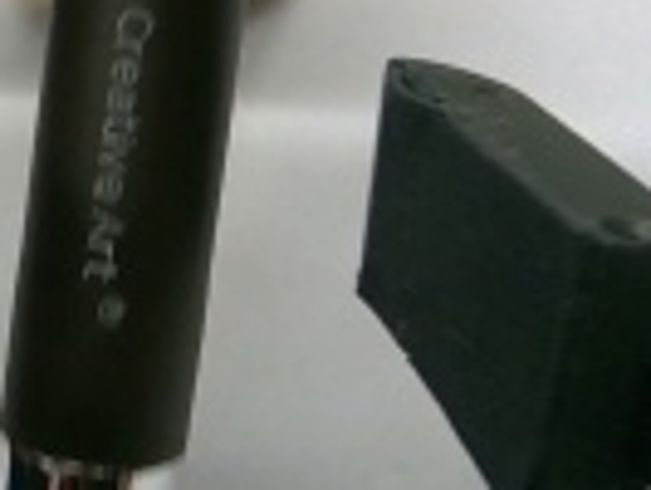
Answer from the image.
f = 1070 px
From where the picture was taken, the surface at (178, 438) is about 4.0 inches away.
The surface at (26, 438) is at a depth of 3.8 inches.
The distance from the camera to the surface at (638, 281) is 3.3 inches.
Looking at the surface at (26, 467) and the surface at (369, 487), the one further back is the surface at (369, 487).
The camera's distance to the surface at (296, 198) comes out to 8.6 inches.
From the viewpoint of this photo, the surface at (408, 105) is 4.2 inches away.
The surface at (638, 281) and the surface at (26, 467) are 2.1 inches apart.
